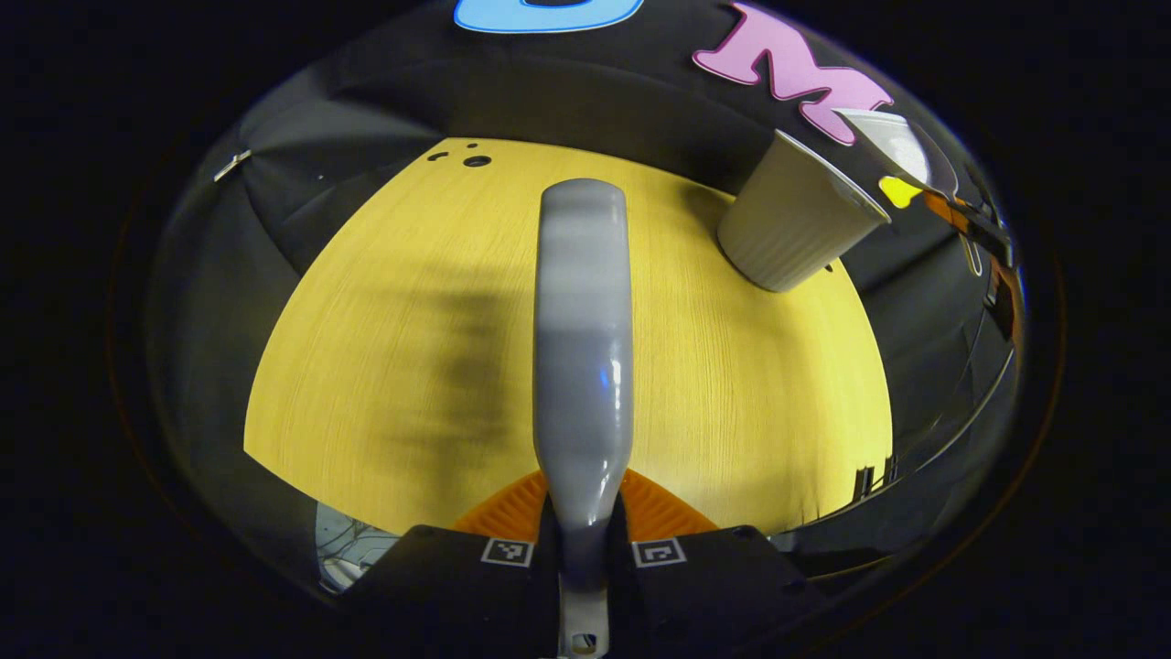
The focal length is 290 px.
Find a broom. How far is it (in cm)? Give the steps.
Pixel: (582, 339)
Edges: (533, 418), (632, 418)
Span in pixels = 632 - 533 = 99 px
Actual span ≈ 3.6 cm
Depth = focal length × actual span / span in pixels = 290 × 3.6 / 99 = 10.5 cm
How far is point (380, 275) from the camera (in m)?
0.269
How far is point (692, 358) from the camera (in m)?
0.301
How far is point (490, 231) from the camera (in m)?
0.325
